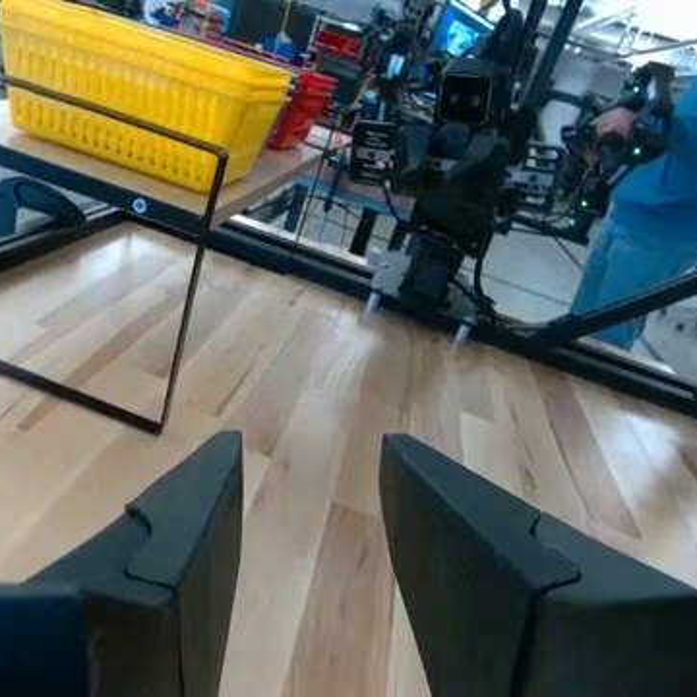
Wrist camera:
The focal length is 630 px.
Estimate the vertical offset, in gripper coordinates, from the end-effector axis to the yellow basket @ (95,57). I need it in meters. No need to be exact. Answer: Up 0.09 m.
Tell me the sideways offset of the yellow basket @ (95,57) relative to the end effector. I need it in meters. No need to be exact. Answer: Left 0.10 m.
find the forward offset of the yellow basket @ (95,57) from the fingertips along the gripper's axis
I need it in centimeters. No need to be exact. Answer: 27 cm.
